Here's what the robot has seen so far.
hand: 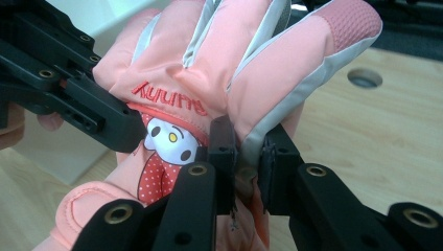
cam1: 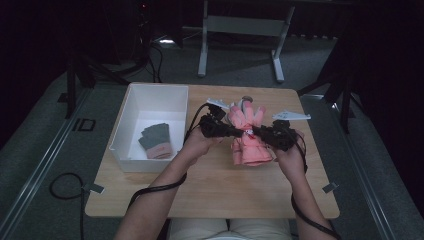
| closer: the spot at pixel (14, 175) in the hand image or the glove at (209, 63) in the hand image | the glove at (209, 63) in the hand image |
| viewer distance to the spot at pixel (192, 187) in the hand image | 2.4in |
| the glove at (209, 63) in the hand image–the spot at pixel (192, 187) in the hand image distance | 2.1in |
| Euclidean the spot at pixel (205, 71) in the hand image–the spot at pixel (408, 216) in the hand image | 3.1in |
